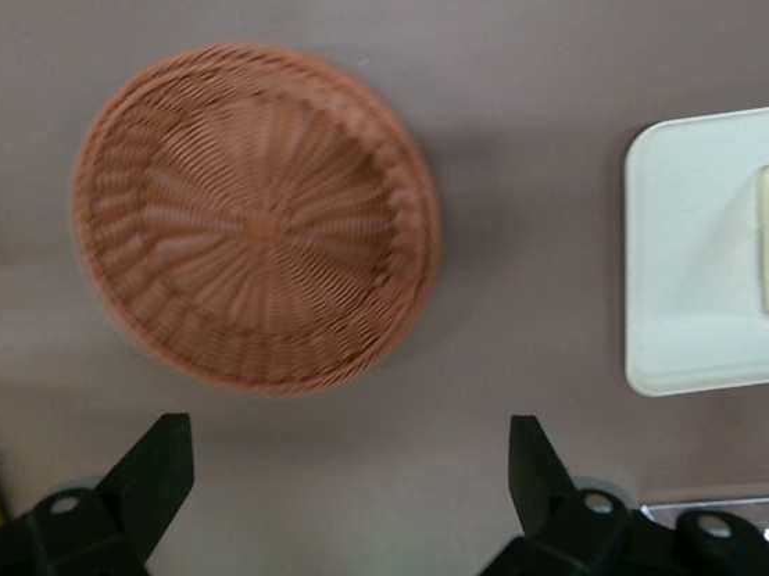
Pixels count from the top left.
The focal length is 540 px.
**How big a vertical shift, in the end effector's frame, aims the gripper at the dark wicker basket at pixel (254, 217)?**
1.2 inches up

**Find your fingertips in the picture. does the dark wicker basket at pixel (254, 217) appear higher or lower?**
higher

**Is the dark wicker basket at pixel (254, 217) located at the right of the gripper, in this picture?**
no

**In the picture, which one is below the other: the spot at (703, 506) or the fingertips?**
the spot at (703, 506)

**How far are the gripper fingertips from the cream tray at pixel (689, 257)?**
about 16.9 inches

